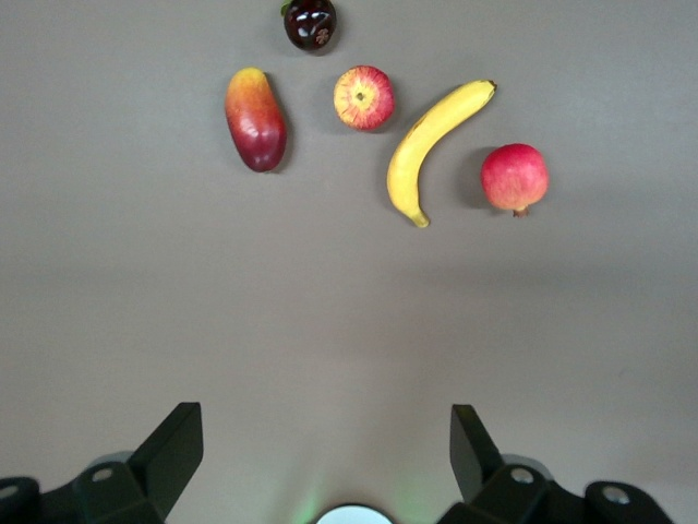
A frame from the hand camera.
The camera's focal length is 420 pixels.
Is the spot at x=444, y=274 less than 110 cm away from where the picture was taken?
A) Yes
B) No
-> A)
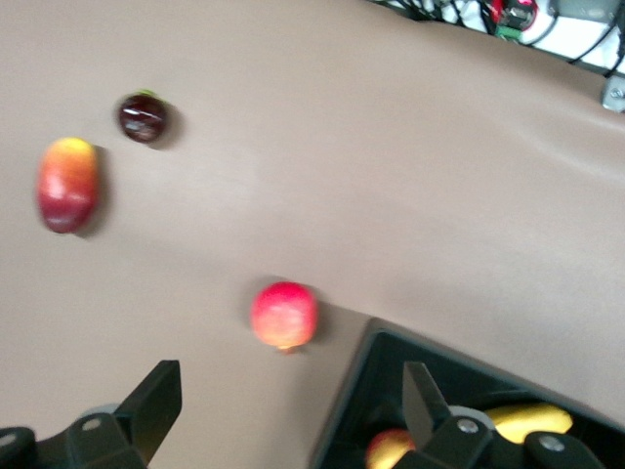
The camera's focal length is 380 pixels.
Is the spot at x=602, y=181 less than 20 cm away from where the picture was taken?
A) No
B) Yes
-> A)
